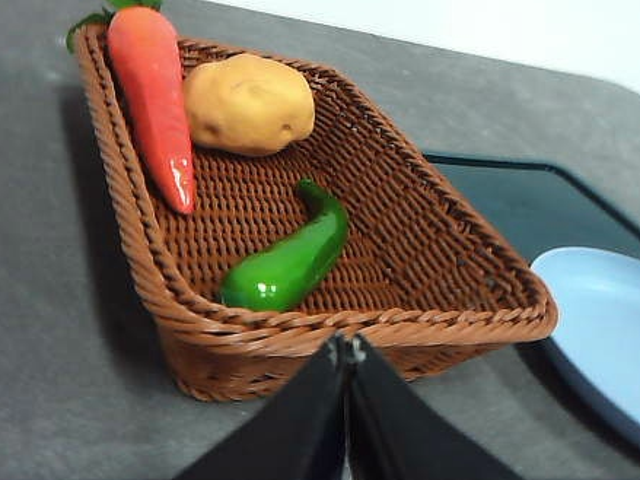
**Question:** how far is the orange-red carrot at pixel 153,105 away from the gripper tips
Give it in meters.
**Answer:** Something like 0.289 m.

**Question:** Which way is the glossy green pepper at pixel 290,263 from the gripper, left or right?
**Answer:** Left, as far as I can tell.

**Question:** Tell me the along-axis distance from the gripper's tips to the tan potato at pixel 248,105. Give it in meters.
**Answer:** The tan potato at pixel 248,105 is 0.301 m ahead.

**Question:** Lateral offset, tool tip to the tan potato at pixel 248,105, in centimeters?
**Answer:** Maybe 6.1 cm to the left.

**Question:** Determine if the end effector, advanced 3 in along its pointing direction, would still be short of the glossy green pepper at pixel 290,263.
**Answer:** Yes

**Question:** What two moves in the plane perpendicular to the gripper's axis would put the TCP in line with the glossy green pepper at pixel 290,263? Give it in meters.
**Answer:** Shift 0.027 m to the left and 0.053 m down.

